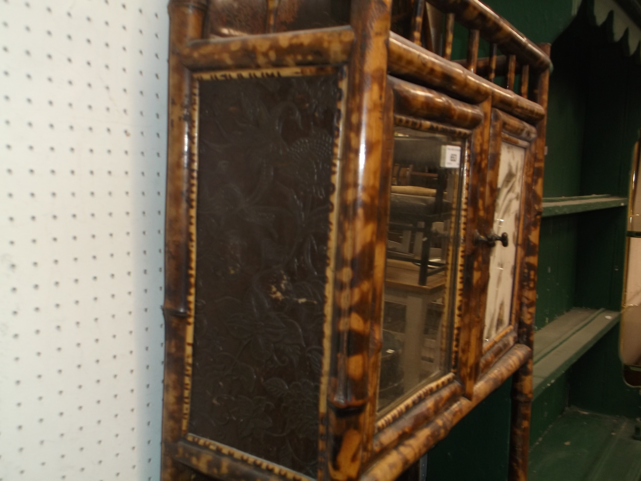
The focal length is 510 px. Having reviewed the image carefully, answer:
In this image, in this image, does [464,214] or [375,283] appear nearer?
[375,283]

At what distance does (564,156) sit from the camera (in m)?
2.24

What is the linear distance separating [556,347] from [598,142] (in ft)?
3.73

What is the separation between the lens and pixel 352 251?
0.62 metres

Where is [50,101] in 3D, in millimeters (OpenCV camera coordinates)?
(-359, -185, 680)

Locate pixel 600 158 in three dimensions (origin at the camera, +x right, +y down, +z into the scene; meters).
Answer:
(1.34, -0.39, 2.45)

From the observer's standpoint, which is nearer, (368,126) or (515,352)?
(368,126)

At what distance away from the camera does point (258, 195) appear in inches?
27.8

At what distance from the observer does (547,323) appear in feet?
7.24

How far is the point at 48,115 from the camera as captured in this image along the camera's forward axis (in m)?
0.68

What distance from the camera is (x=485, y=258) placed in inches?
37.9

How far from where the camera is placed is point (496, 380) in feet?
3.56

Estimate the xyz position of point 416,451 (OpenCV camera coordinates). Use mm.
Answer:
(145, 320, 774)

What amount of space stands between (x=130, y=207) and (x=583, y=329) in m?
1.97

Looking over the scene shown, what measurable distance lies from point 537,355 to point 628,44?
3.53ft

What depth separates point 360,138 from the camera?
0.60m

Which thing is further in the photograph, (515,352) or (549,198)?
(549,198)

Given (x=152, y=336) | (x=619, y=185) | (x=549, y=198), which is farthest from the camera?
(x=619, y=185)

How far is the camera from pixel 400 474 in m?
0.80

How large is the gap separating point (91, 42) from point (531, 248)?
3.44 ft

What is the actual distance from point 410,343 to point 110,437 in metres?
0.50

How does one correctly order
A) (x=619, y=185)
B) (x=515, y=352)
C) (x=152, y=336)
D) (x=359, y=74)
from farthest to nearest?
(x=619, y=185) → (x=515, y=352) → (x=152, y=336) → (x=359, y=74)

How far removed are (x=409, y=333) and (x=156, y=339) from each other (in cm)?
42
